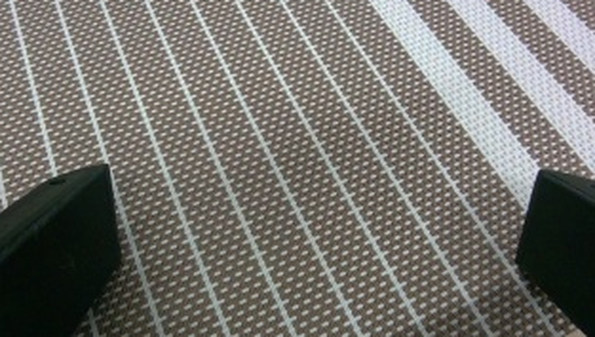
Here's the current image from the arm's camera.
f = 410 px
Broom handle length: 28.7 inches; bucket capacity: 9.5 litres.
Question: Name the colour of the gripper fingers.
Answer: black

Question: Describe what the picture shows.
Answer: Two black gripper fingers are held open over a brown woven surface with pale stripes, with nothing between them.

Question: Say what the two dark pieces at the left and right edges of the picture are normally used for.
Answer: gripping and holding objects

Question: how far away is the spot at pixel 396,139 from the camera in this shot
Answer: 110 mm

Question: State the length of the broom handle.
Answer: 28.7 inches

